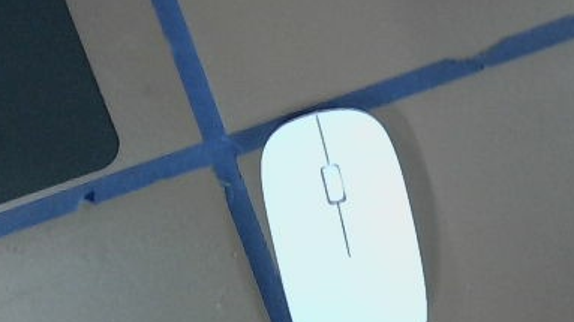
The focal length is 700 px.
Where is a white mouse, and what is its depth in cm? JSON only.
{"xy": [334, 192], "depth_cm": 28.1}
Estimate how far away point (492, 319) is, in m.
0.319
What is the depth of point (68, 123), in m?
0.283
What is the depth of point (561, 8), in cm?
28.9
